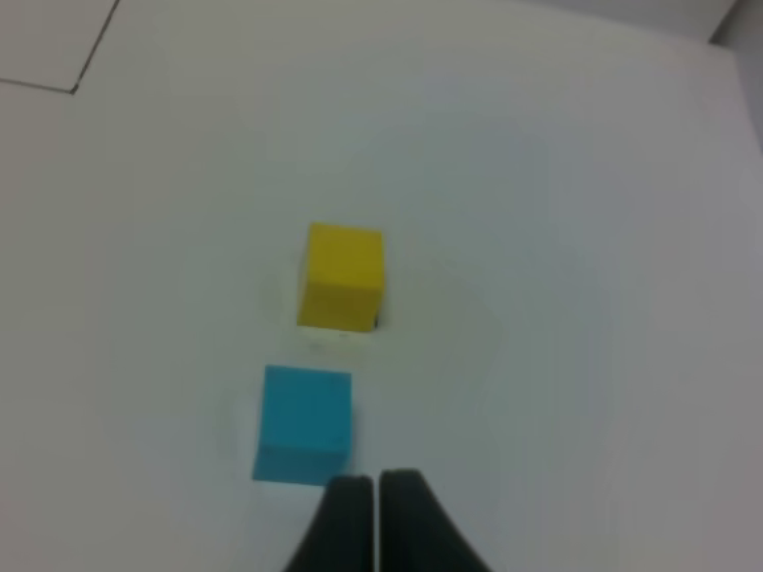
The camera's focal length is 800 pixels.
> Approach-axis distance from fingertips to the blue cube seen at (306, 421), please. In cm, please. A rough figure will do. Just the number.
21
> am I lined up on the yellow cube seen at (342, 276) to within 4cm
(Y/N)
N.
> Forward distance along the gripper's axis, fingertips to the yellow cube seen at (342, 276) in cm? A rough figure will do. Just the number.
28
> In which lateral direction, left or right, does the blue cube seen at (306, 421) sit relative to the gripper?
left
